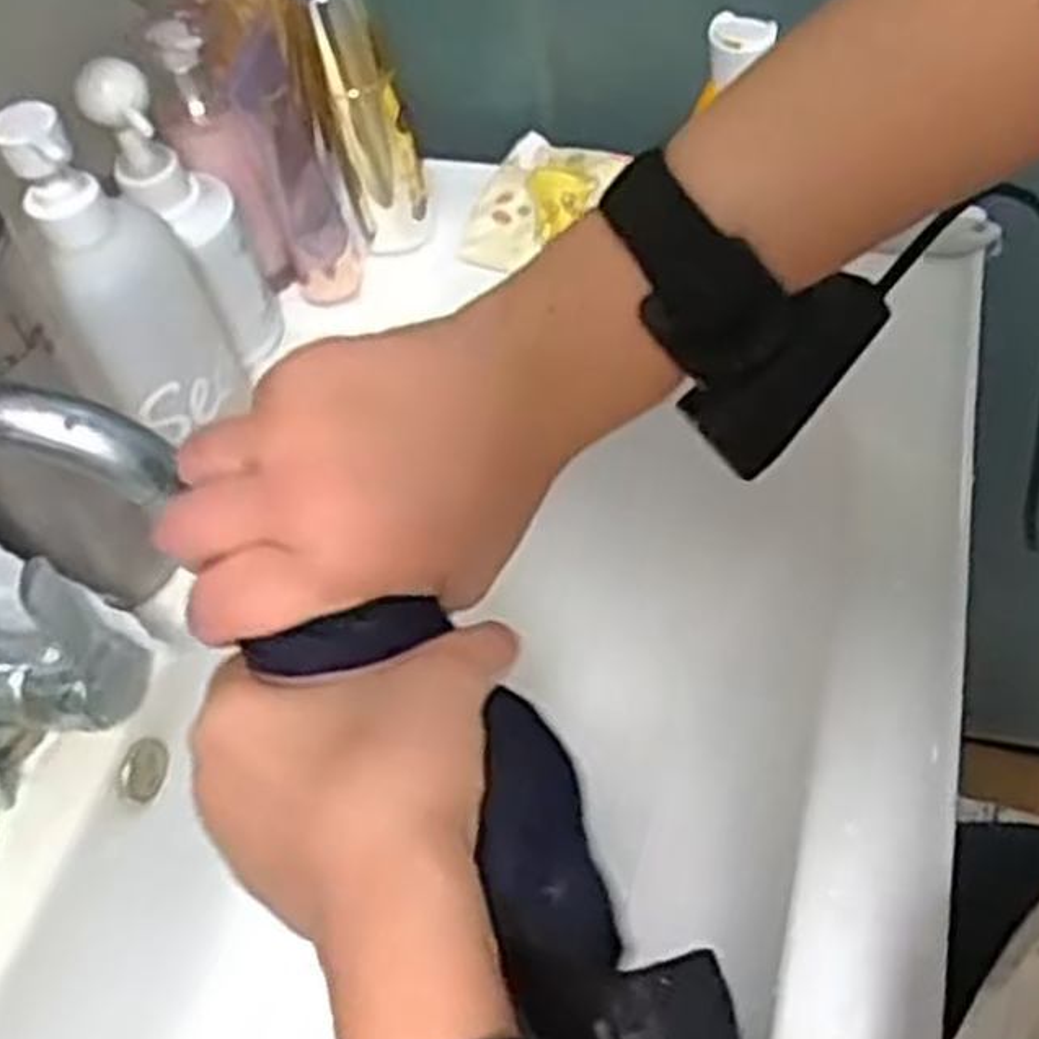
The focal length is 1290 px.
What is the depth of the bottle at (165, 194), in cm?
65.0
